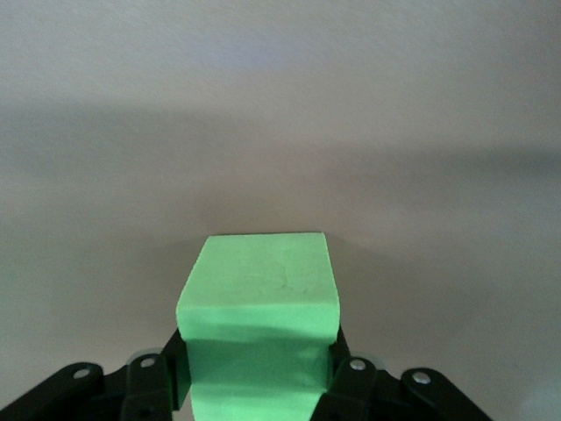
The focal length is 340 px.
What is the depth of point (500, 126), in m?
0.148
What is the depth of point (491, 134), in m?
0.150
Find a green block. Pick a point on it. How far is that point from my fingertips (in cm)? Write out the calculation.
Where the fingertips would meet: at (261, 342), depth ≈ 16.4 cm
Green block: at (258, 306), depth ≈ 11.9 cm
Ahead = object depth − fingertip depth = 11.9 − 16.4 = -4.5 cm
Right of the fingertips ≈ 0.2 cm
Down from the fingertips ≈ -3.0 cm
Straight-line distance = √(ahead² + right² + down²) = √((-4.5)² + 0.2² + (-3.0)²) = 5.4 cm
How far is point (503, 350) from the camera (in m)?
0.198
